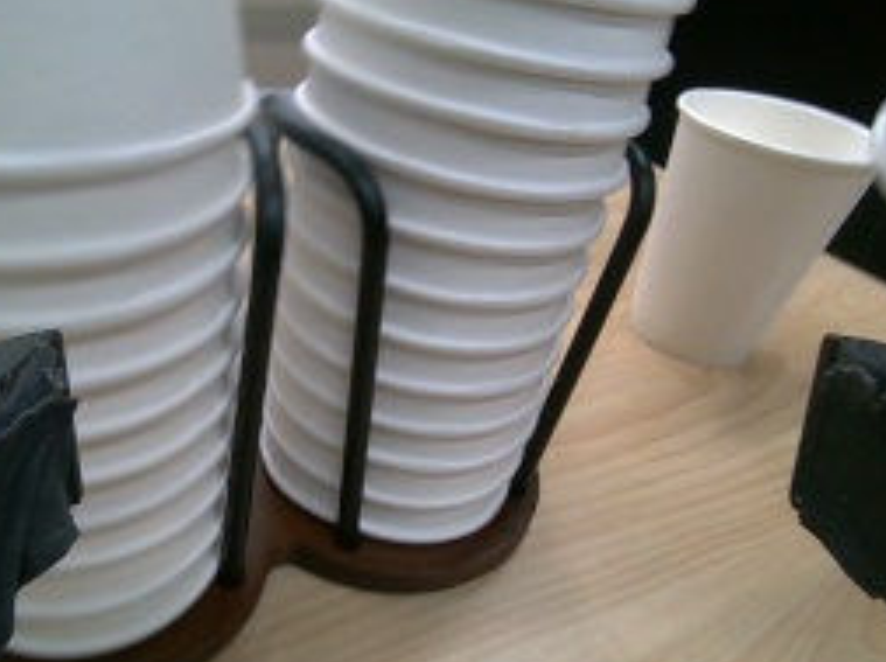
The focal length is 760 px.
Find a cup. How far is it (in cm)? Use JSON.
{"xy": [768, 180], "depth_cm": 30.2}
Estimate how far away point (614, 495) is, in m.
0.28
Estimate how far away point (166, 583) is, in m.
0.19
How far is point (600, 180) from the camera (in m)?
0.18
